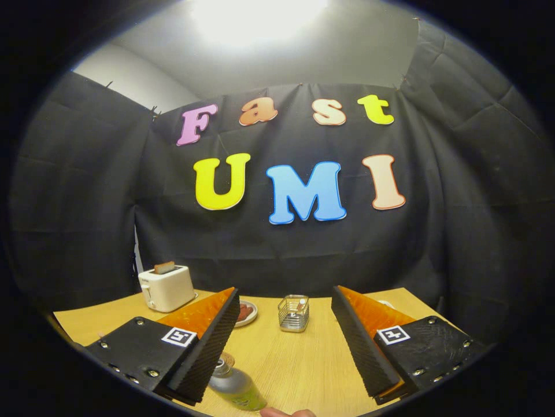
[request] Please tell me the depth of the point at <353, 95> as seen from the camera. Roughly is fine.
[reply] Depth: 86 cm.
[request] Please tell me the depth of the small plate at pixel <245, 313> as seen from the camera. Roughly is fine.
[reply] Depth: 47 cm.
[request] Please tell me the depth of the point at <266, 128> as seen from the camera. Roughly is fine.
[reply] Depth: 91 cm.
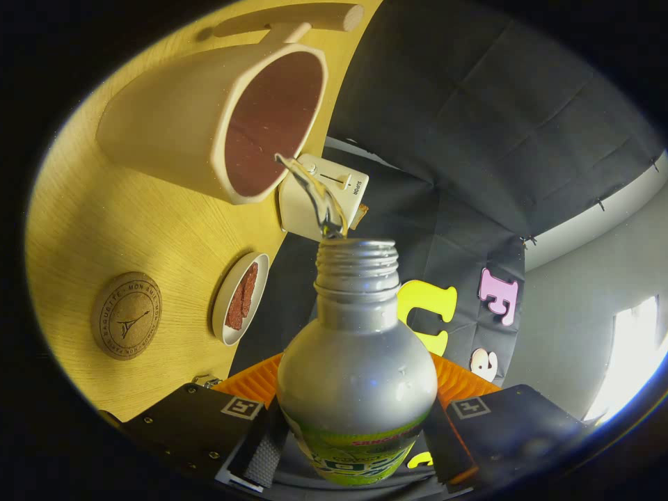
[request] Please tell me the depth of the silver bottle at pixel <356, 362> as seen from the camera. Roughly is fine.
[reply] Depth: 7 cm.
[request] Please tell me the depth of the white box at pixel <298, 210> as seen from the camera. Roughly is fine.
[reply] Depth: 41 cm.
[request] Please tell me the depth of the small white dish at pixel <241, 298> as seen from the camera. Roughly is fine.
[reply] Depth: 36 cm.
